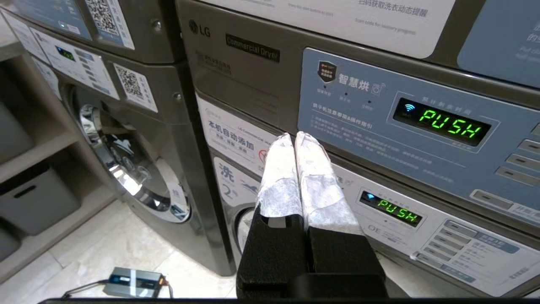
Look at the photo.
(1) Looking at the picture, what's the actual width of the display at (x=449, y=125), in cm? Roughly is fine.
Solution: 2cm
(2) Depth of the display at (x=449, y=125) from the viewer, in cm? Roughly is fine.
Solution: 23cm
